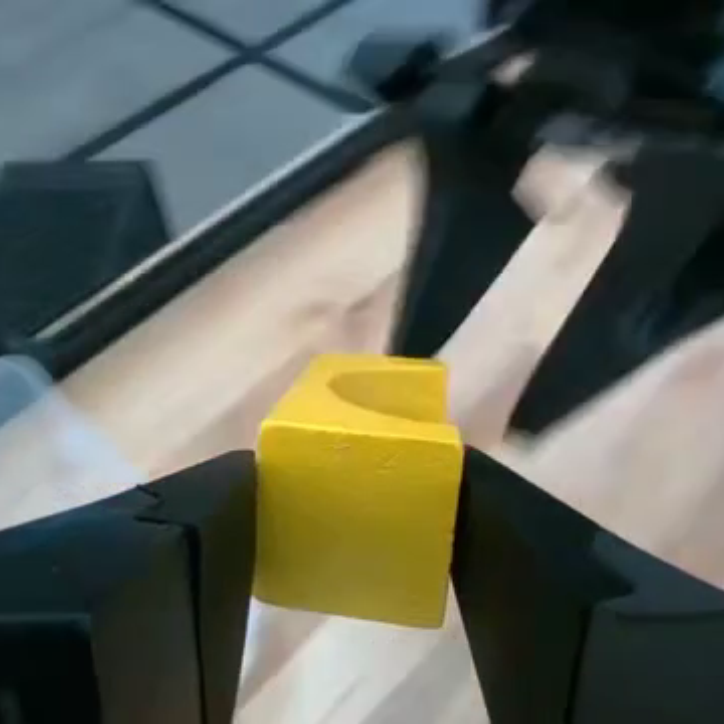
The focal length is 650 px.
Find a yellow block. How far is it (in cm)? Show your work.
Position in the image: (360, 439)
Endpoints: (260, 474), (456, 497)
Apparent span = √((456 − 260)² + (497 − 474)²) = 197 px
Real span ≈ 2.9 cm
Distance from the camera = focal length × real span ÷ apparent span = 650 × 2.9 ÷ 197 = 9.6 cm
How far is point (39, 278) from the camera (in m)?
0.866
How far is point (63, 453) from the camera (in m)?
0.396
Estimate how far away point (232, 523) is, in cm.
8.3
